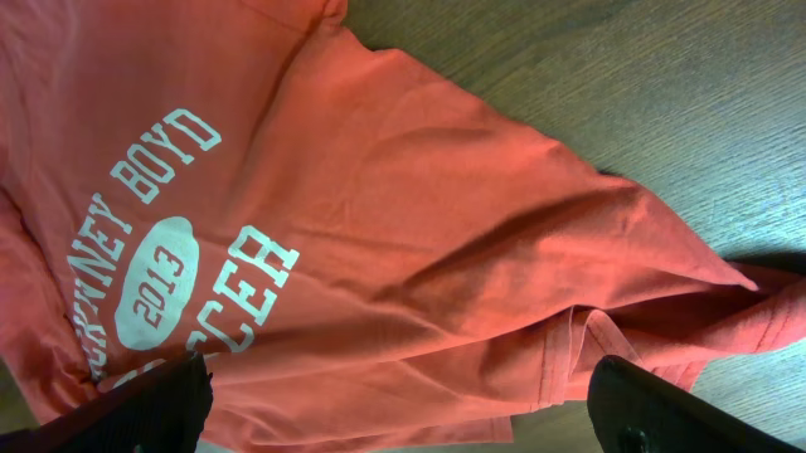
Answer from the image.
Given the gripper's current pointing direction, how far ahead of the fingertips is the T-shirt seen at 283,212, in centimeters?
In the pointing direction, the distance still to close between the jaws and the T-shirt seen at 283,212 is 20.6 centimeters.
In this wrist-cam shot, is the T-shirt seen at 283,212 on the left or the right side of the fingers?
Compared with the jaws, the T-shirt seen at 283,212 is off to the left.
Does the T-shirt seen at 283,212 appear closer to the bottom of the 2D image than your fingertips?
No.
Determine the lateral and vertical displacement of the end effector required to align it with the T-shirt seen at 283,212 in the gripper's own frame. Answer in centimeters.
The in-plane displacement from the gripper axis to the T-shirt seen at 283,212 amounts to 8.7 centimeters to the left and 4.5 centimeters down.
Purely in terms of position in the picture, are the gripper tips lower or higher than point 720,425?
In the picture, the gripper tips appear higher than point 720,425.
